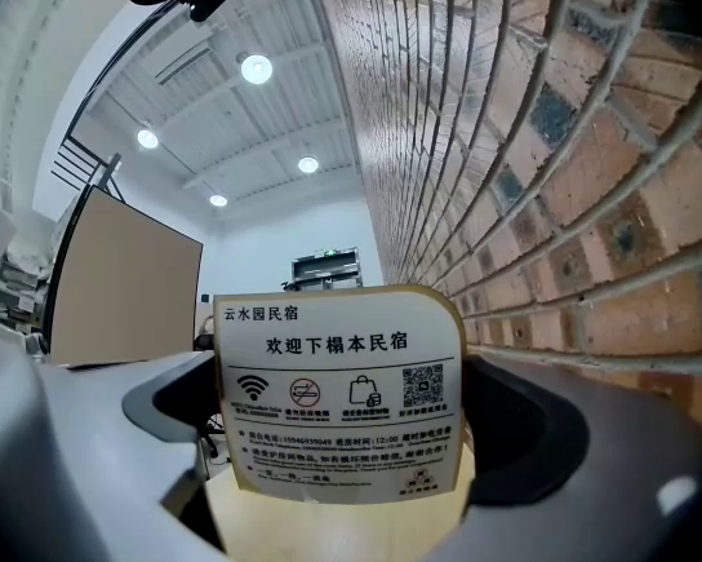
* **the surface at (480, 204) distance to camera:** 26.6 cm
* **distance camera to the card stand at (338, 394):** 7.6 cm
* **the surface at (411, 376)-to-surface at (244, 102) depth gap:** 278.3 cm
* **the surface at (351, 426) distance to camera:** 7.4 cm
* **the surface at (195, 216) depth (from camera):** 474.5 cm
